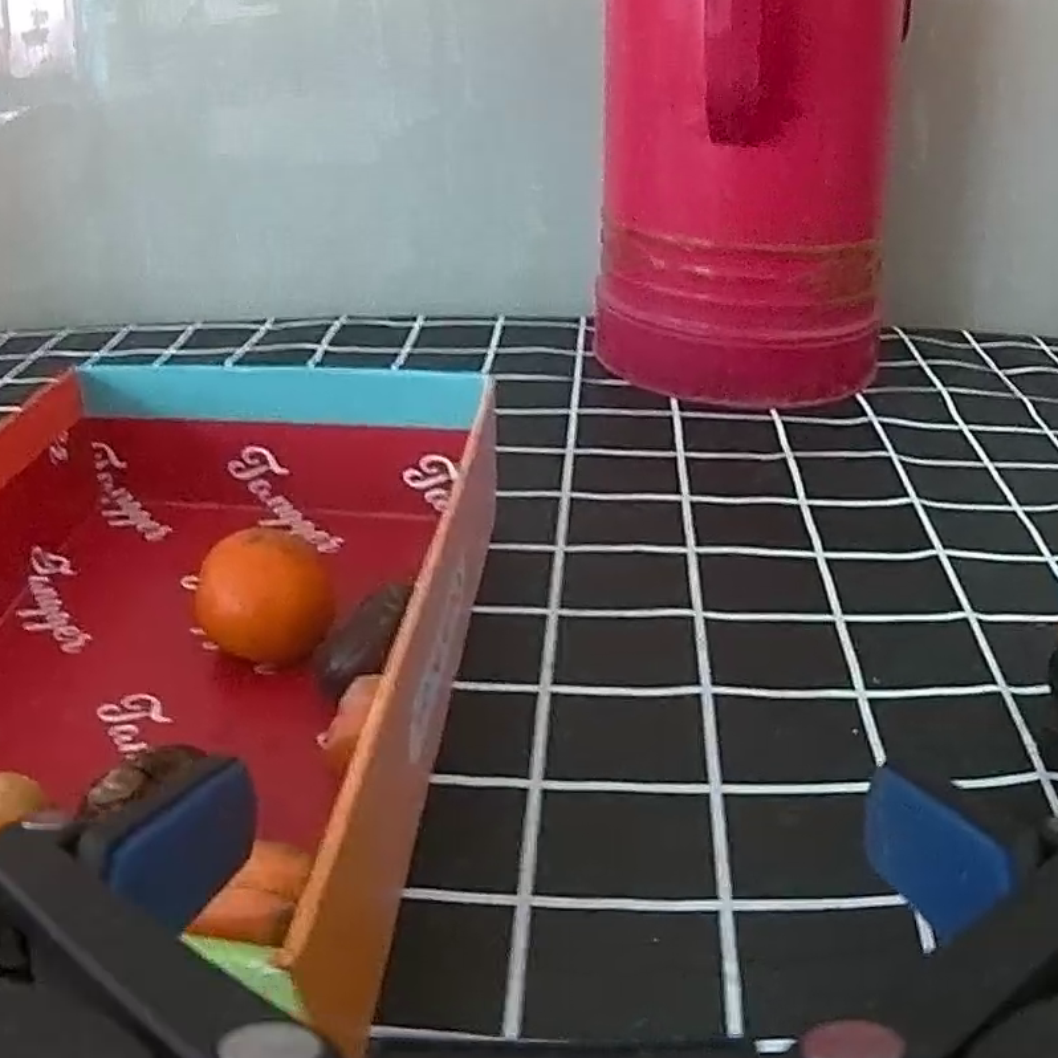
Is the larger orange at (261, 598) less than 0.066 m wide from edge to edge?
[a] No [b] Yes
[b]
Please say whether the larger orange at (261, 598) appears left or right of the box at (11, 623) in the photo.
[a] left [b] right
[b]
